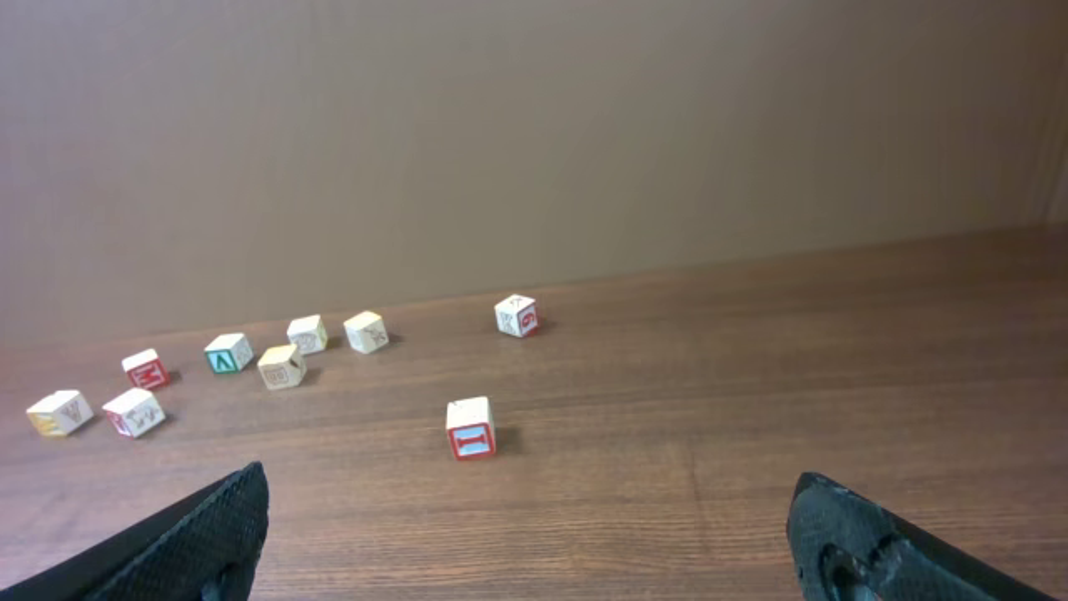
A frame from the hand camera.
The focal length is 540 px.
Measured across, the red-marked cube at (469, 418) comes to 33 mm.
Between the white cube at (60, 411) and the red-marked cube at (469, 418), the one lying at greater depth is the white cube.
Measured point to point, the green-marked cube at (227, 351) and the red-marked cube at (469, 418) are 316 mm apart.
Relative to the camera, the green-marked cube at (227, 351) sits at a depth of 551 mm.
